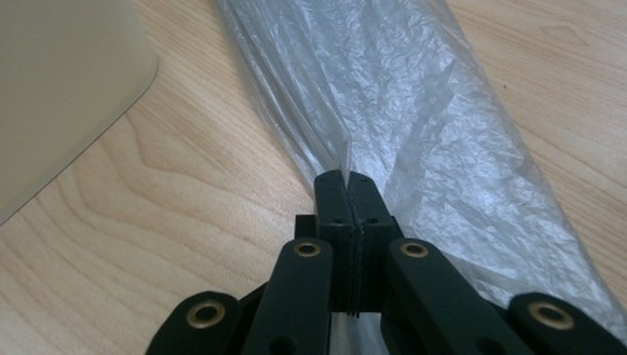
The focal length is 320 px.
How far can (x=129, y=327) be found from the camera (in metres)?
0.098

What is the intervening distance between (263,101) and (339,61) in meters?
0.037

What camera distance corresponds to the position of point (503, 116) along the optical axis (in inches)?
4.44

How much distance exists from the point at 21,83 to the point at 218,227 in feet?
0.238

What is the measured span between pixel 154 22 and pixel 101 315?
0.132 meters

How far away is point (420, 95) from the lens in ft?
0.380

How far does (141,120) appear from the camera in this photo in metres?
0.131

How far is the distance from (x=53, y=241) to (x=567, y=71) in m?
0.216

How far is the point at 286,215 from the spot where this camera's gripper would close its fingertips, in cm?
2.0

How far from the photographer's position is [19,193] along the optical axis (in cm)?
11.2

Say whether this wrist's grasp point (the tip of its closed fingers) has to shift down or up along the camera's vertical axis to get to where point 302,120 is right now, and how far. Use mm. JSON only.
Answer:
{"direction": "up", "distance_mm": 26}

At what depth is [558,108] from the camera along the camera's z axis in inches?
5.26

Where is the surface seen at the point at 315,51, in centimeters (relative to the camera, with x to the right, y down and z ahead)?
(0.1, -5.3, 13.4)

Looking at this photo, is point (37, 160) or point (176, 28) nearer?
point (37, 160)

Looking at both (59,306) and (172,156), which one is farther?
(172,156)

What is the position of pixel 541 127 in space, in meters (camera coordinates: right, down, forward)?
(0.093, -0.020, 0.130)

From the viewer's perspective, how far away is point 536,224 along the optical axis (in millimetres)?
89

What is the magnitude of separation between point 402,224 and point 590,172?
0.284 ft

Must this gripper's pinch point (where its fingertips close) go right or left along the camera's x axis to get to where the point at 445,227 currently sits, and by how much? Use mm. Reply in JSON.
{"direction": "right", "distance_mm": 29}

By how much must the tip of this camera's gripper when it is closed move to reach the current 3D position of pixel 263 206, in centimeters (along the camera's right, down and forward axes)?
(-2.6, 0.4, 0.3)

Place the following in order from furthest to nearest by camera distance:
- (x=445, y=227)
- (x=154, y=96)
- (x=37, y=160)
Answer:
(x=154, y=96), (x=37, y=160), (x=445, y=227)

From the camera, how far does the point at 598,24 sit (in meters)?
0.155

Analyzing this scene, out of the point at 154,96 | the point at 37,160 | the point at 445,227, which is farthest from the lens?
the point at 154,96

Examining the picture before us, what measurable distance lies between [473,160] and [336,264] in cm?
5.4

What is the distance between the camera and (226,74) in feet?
0.459

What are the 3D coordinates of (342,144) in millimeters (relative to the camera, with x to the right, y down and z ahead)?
(10, -11, 106)

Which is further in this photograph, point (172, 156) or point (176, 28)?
point (176, 28)
